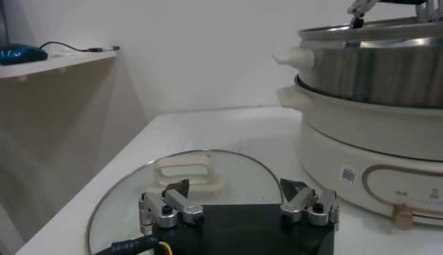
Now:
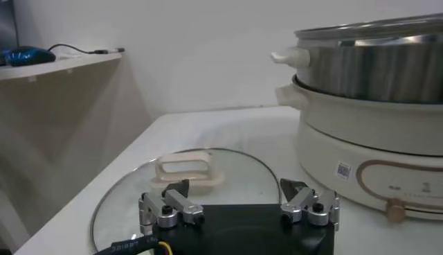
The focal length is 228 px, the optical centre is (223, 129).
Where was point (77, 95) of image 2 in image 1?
[71, 94]
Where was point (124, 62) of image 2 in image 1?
[119, 60]
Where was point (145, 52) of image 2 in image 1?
[141, 50]
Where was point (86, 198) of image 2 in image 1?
[81, 203]
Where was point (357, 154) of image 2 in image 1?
[363, 159]
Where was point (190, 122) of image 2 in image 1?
[188, 122]
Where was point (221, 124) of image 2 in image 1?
[219, 124]
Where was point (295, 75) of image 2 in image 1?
[298, 76]
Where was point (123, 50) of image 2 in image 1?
[118, 48]
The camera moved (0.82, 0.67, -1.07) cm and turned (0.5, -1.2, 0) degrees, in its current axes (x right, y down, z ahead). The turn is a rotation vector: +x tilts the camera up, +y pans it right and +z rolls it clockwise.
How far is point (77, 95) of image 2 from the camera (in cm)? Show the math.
In image 1: (71, 94)
Lens distortion: small
Without the rotation = (71, 94) rotated by (-0.5, 1.2, 0) degrees = (78, 96)
Parallax in x = 78 - 77 = 1 px, too small to triangulate
Depth ≈ 75.0 cm
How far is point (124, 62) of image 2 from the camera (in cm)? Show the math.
In image 1: (119, 60)
Lens distortion: small
Without the rotation = (119, 60) rotated by (-0.5, 1.2, 0) degrees = (125, 63)
Parallax in x = 125 - 124 = 1 px, too small to triangulate
Depth ≈ 70.1 cm
